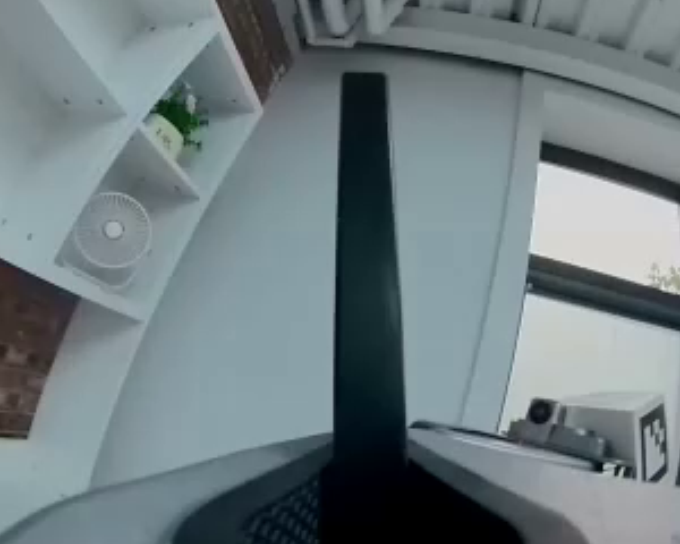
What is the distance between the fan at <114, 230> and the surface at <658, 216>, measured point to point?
2.15 meters
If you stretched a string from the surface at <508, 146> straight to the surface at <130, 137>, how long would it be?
1.18 meters
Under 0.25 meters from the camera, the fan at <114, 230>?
no
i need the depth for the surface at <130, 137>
0.58 meters
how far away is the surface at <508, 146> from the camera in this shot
1.13 meters
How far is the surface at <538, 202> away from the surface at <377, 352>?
1.60 meters
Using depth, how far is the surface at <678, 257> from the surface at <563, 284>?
0.81 meters
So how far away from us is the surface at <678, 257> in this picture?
1.20 meters
